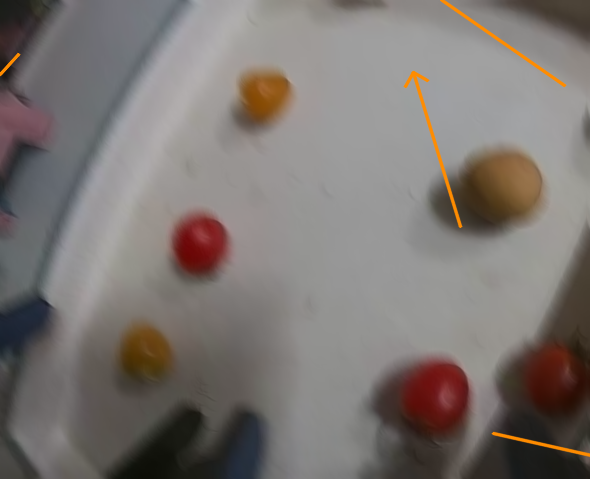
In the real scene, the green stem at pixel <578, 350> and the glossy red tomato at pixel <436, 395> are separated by 46 mm, point to point.
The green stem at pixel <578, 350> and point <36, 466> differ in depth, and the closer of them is the green stem at pixel <578, 350>.
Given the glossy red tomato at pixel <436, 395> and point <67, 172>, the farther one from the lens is point <67, 172>.
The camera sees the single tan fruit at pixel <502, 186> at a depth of 124 mm.
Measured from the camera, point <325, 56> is 184 mm away.
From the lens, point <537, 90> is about 146 mm away.
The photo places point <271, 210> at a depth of 176 mm.
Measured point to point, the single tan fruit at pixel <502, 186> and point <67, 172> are 1235 mm apart.
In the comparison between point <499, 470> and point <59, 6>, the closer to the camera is point <499, 470>.
